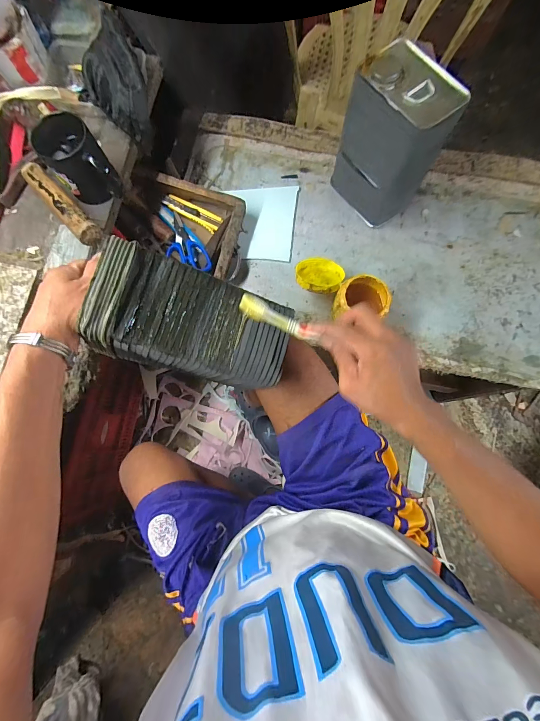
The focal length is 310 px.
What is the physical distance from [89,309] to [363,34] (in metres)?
0.742

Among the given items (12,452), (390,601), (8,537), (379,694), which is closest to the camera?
(379,694)

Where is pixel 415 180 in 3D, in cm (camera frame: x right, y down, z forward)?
(27.7, -34.3, 59.7)

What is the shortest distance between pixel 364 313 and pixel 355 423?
17.7cm

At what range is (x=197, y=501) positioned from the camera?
0.590m

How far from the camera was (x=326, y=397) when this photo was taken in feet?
1.490

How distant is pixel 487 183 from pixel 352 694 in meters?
0.902

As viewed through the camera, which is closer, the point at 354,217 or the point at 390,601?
the point at 390,601

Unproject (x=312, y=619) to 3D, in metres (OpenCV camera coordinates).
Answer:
(0.038, 0.233, 0.282)

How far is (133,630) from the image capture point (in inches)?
29.87

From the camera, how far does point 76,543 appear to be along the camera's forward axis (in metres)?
0.664

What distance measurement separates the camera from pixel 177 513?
1.902 feet

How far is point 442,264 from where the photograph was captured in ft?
2.174

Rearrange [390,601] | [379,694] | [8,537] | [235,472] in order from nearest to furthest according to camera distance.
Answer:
1. [379,694]
2. [8,537]
3. [390,601]
4. [235,472]

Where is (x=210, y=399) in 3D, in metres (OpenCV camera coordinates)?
(-0.202, 0.134, 1.070)

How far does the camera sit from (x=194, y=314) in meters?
0.357

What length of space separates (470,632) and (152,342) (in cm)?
37.1

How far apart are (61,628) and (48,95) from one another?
1.238m

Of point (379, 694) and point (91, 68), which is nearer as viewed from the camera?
point (379, 694)

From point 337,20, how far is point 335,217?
13.76 inches

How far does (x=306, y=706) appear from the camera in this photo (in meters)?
0.213

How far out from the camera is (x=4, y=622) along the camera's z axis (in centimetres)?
22.7

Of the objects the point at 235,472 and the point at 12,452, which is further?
the point at 235,472
